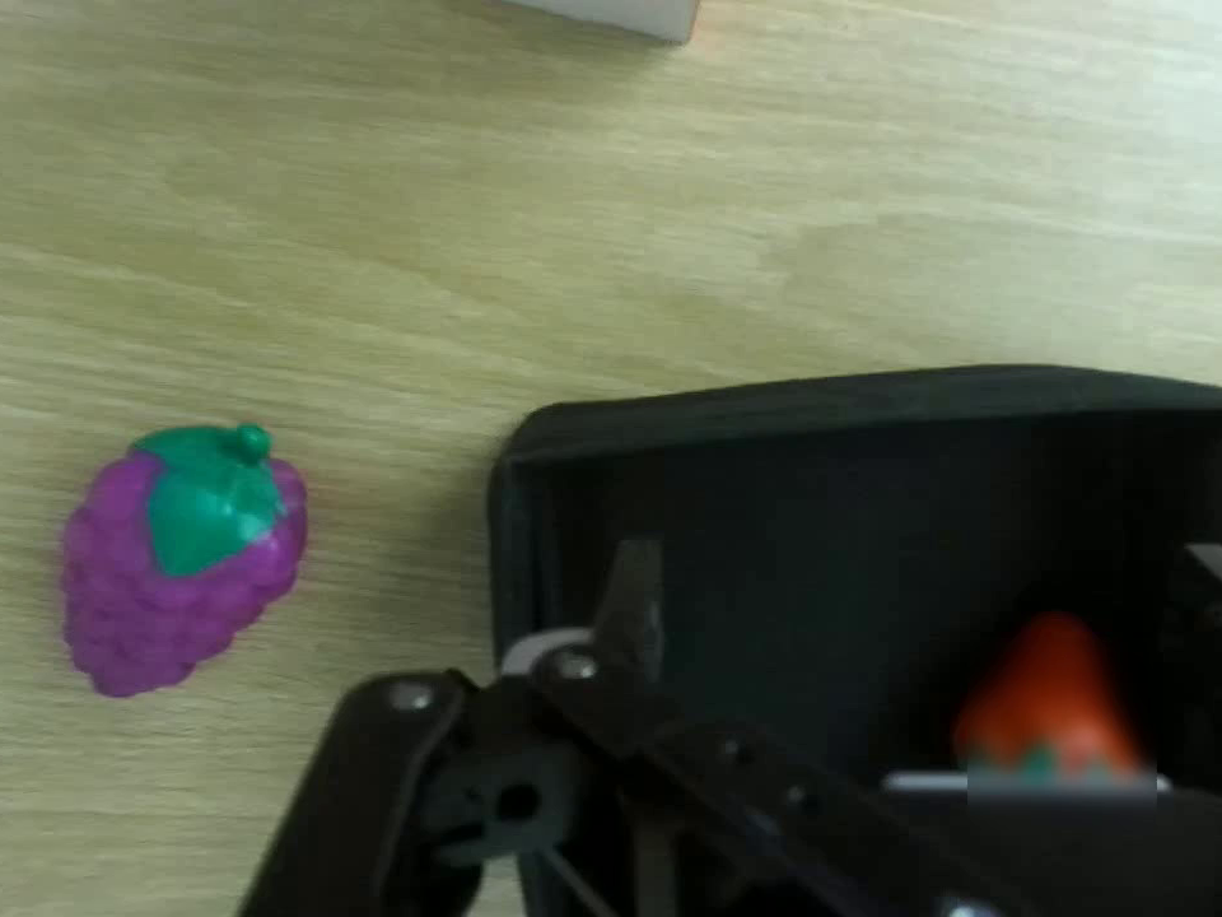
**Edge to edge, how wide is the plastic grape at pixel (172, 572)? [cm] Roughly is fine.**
About 6 centimeters

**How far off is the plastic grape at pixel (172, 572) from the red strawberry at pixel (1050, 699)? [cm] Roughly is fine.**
About 21 centimeters

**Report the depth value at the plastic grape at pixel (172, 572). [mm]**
About 203 millimeters

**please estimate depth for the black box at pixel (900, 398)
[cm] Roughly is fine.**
About 21 centimeters

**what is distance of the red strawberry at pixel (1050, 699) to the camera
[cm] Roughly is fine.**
About 24 centimeters

